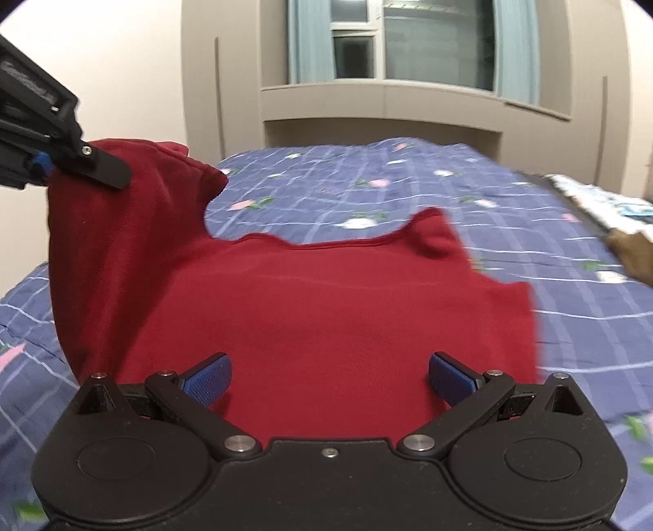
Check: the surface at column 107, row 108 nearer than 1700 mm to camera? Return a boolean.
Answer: true
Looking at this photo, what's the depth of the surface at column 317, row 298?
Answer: about 229 mm
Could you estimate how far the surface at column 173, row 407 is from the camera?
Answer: about 67 mm
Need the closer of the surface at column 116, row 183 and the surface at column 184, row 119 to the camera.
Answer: the surface at column 116, row 183
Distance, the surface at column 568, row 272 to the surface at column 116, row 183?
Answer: about 435 mm
